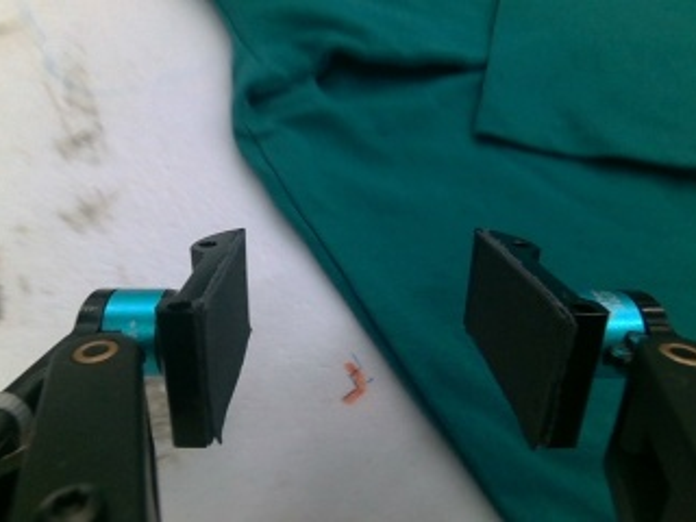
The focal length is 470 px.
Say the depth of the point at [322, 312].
0.139 meters.
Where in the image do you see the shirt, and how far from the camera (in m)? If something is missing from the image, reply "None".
[564, 140], 0.172 meters
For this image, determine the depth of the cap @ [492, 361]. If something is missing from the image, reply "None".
None
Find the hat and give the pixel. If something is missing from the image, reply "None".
None
